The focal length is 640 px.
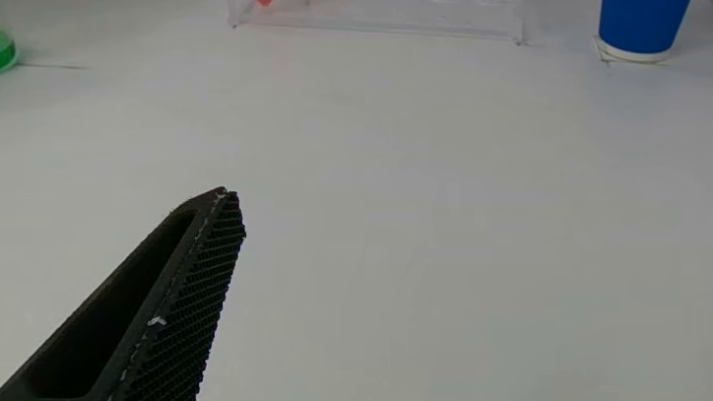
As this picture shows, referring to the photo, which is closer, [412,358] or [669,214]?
[412,358]

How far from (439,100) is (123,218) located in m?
0.213

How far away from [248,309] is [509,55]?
1.018ft

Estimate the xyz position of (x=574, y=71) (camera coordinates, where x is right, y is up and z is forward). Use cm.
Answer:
(16.5, 9.7, 47.2)

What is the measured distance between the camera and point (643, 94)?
0.443m

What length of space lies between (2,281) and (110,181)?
0.080 m

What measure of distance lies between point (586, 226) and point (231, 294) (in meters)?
0.182

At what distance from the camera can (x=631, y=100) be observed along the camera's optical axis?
0.435 metres

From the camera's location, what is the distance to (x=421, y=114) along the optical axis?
1.386ft

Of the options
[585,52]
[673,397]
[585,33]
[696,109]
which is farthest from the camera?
[585,33]

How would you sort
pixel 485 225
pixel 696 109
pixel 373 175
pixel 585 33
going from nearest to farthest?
pixel 485 225
pixel 373 175
pixel 696 109
pixel 585 33

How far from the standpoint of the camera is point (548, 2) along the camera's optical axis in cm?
58.5

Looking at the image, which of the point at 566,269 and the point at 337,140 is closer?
the point at 566,269

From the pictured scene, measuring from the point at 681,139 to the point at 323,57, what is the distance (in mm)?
261

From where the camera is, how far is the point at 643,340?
0.265 metres

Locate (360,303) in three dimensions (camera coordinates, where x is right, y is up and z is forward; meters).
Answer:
(0.003, -0.047, 0.289)

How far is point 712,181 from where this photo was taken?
356 millimetres

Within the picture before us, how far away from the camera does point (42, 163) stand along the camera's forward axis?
38.5 centimetres

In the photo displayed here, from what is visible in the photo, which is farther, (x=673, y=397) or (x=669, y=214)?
(x=669, y=214)

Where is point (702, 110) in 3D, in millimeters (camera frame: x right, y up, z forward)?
(242, 63, 424)

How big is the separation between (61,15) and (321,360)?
0.426 m

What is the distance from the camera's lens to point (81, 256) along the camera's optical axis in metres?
0.319

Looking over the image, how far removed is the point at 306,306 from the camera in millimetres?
289
